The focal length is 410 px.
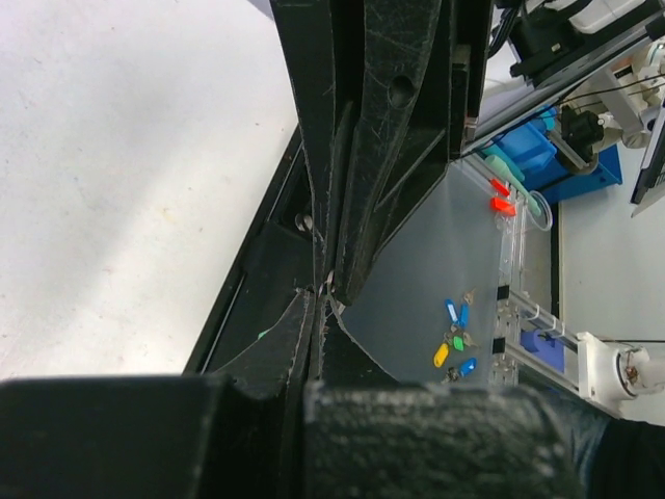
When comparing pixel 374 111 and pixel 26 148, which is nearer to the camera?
pixel 374 111

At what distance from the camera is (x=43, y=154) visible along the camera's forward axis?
45.4cm

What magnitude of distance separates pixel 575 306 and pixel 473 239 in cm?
189.7

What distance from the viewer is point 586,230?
251.8 cm

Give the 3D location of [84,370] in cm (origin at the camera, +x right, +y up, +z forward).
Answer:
(-25.7, -12.2, 42.4)

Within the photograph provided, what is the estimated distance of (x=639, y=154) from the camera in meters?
2.439

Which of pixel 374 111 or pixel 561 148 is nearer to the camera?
pixel 374 111

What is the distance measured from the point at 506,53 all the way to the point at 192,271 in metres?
0.444

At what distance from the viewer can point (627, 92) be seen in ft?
2.261

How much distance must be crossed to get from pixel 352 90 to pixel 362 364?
99mm

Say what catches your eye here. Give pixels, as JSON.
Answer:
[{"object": "clear bin", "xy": [416, 251]}]

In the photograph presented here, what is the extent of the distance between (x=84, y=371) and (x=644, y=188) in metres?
0.742

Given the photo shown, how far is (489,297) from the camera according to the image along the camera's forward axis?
839 millimetres

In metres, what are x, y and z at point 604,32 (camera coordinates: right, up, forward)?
(0.264, 0.213, 0.389)

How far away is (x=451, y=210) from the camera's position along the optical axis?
2.787ft

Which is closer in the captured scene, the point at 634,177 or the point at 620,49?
the point at 620,49

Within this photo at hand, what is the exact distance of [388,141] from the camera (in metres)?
0.133

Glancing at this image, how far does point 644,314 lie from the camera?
202.5 centimetres
